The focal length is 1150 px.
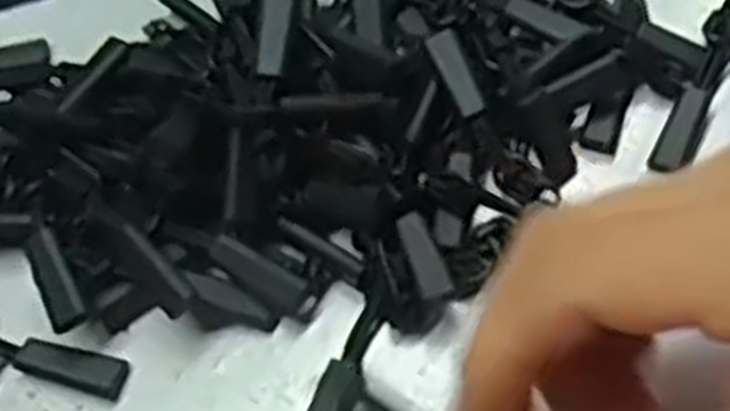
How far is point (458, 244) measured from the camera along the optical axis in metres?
0.267

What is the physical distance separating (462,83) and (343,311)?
0.060 m

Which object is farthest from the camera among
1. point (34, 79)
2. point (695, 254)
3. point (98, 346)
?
point (34, 79)

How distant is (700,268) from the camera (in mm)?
175

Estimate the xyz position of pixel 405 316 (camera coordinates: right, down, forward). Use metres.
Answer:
(0.009, 0.025, 0.259)

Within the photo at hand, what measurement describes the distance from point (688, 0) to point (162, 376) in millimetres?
165

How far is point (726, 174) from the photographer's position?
188 millimetres

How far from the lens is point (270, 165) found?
0.868 feet

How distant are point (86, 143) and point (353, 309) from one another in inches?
2.86

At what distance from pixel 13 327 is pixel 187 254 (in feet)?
0.140

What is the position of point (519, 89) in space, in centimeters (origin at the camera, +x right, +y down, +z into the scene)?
(3.6, -2.7, 26.6)

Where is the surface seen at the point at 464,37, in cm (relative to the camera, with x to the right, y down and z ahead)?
(2.4, -4.1, 28.1)

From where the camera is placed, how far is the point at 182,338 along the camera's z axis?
26.9 centimetres

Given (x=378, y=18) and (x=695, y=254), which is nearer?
(x=695, y=254)

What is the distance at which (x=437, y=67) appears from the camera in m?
0.275

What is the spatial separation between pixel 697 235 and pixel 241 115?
0.118 metres

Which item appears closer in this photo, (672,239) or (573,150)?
(672,239)

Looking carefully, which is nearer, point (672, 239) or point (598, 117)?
point (672, 239)

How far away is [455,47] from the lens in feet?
0.895

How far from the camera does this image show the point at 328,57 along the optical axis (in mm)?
278

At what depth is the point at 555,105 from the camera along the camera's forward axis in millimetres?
271

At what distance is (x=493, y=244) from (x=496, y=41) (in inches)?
1.98

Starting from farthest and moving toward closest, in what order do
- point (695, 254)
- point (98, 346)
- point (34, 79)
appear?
1. point (34, 79)
2. point (98, 346)
3. point (695, 254)
